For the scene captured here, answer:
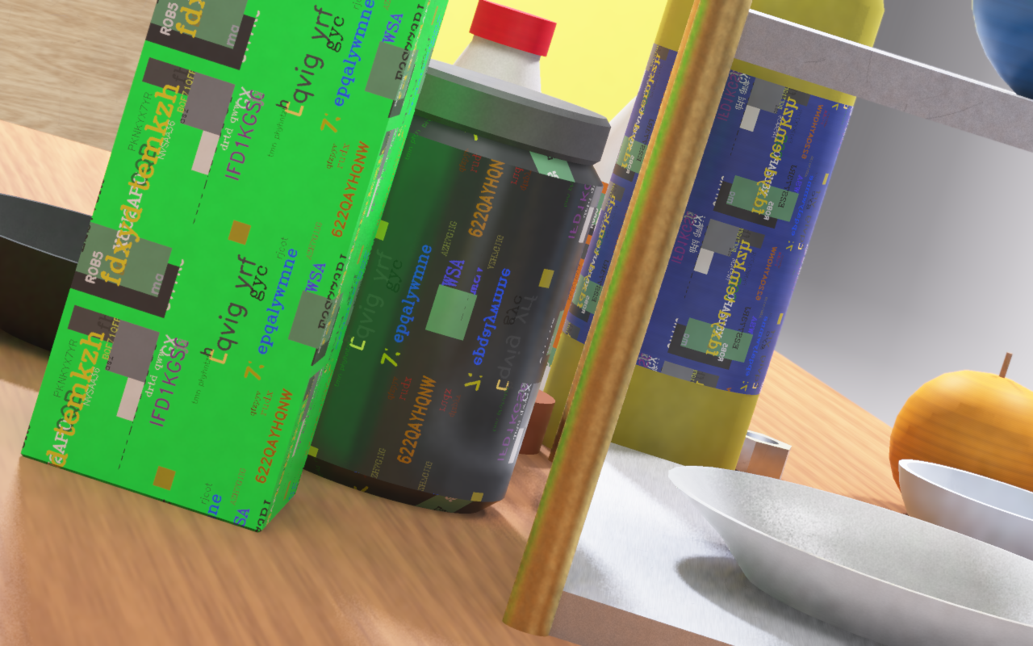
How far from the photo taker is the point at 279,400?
0.925m

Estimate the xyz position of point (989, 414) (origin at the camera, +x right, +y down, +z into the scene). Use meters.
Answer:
(0.184, 0.036, 1.346)

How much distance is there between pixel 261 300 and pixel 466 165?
122 mm

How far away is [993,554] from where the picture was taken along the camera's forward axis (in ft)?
3.592

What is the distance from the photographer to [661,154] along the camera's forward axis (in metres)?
0.897

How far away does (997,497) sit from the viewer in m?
1.329

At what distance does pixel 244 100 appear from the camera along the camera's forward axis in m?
0.918

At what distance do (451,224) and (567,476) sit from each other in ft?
0.471

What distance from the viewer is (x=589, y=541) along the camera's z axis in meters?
1.004

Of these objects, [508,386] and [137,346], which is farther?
[508,386]

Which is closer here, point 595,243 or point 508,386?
point 508,386

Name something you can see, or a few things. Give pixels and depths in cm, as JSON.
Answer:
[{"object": "nut", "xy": [763, 455], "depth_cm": 134.7}]

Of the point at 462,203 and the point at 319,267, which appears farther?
the point at 462,203

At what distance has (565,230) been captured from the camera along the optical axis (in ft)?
3.425

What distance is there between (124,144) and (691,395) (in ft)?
1.190

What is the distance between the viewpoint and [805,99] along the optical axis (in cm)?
122.6

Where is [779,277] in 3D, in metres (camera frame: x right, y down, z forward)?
(0.094, -0.016, 1.243)

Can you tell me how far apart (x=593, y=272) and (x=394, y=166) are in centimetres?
28.0
